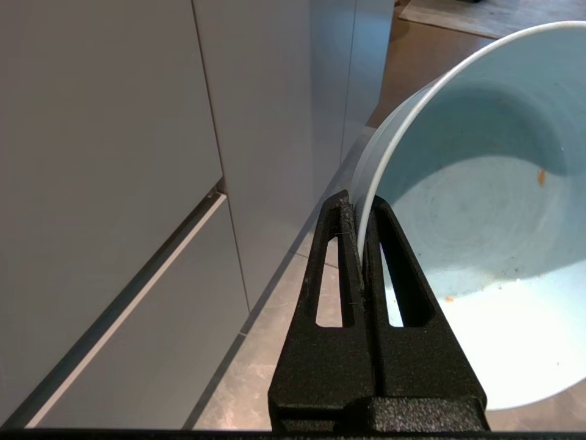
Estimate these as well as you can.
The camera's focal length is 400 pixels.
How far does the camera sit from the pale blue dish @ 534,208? 7.4 in
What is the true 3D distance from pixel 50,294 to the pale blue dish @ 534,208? 13.4 in
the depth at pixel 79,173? 12.2 in
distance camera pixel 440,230 7.7 in
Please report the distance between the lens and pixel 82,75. 11.3 in
